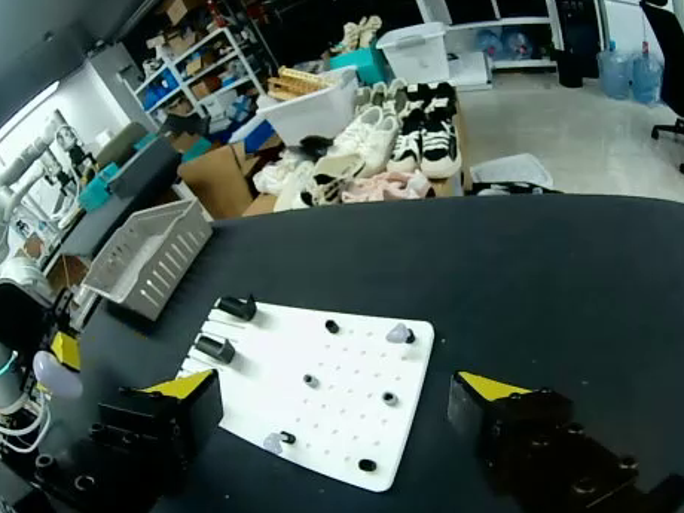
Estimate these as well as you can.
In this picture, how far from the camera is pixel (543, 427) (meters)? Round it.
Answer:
0.05 m
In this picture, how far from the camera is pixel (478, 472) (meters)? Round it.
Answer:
0.18 m
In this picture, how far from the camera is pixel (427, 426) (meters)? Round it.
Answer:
0.22 m
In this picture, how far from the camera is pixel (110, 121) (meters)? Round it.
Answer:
3.58 m
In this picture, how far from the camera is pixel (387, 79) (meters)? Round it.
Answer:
1.28 m
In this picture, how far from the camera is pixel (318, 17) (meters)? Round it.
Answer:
2.82 m
